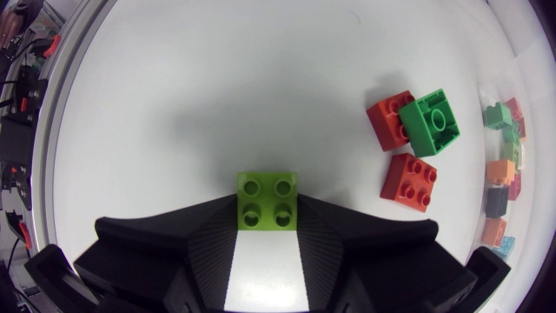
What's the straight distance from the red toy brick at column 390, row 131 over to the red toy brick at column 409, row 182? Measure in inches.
about 1.3 inches

